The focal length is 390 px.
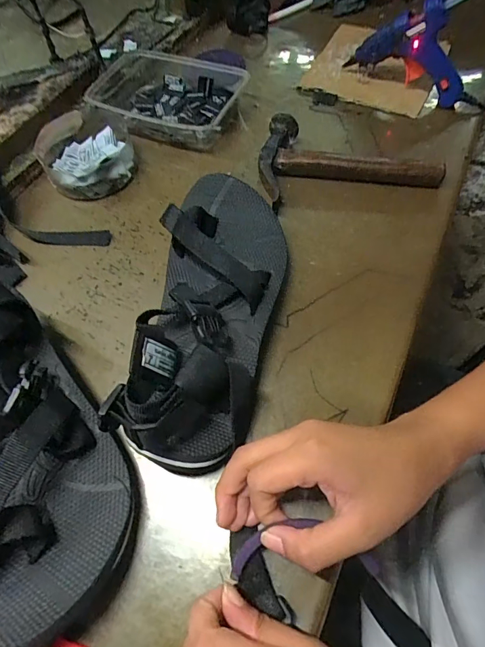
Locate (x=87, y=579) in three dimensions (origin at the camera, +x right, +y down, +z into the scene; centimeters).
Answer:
(-8.7, 14.3, 22.1)

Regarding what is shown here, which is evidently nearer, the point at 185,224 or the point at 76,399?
the point at 76,399

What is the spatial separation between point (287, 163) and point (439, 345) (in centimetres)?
65.0

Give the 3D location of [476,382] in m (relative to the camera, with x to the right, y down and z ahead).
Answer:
(0.172, 0.043, 0.289)

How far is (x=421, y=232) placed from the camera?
0.379 metres

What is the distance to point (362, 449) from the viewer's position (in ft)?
0.751

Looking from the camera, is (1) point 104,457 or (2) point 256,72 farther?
(2) point 256,72

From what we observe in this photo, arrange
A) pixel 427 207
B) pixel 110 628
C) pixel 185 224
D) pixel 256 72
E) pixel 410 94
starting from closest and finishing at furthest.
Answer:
pixel 110 628, pixel 185 224, pixel 427 207, pixel 410 94, pixel 256 72

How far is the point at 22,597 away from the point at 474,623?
244mm

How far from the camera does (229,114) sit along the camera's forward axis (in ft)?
1.564

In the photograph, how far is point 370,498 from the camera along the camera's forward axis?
0.712 ft

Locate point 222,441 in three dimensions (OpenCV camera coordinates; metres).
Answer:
(-0.013, 0.079, 0.264)

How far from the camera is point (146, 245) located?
1.283 ft

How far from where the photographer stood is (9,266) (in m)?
0.374

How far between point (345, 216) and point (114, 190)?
24.9 centimetres

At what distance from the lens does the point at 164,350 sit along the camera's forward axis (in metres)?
0.271

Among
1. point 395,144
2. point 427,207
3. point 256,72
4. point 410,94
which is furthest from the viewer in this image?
point 256,72

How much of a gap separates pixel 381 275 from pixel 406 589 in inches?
10.78

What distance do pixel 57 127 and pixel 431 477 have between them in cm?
48.2

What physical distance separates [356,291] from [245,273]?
107mm

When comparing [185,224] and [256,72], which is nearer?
[185,224]

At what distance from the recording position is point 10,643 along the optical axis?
204 mm

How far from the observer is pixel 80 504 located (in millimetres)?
254
